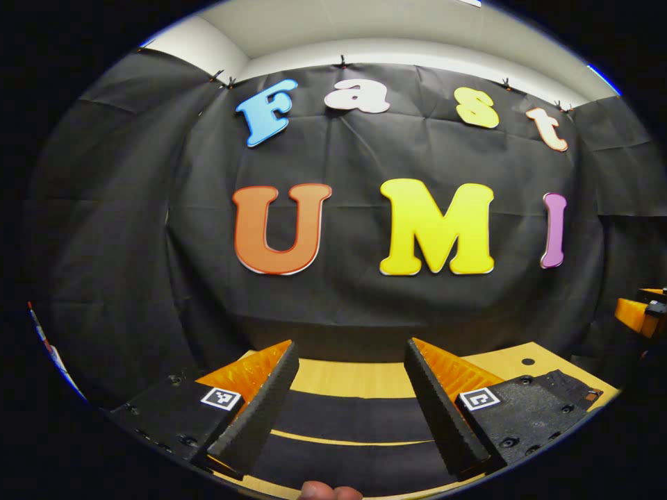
Question: How far off is point column 171, row 209 from whoever took this picture?
Answer: 58.2 cm

Question: How far off is point column 353, row 114 from whoever took this picture?
Answer: 56.2 cm

Question: How far off is point column 272, row 171 from whoever took this picture?
Answer: 59.5 cm

Question: How far off is point column 313, row 367 from whoever took this picture?
Answer: 56.4 cm

Question: How far off is point column 196, row 195 from whoever took this picture?
Answer: 58.7 cm

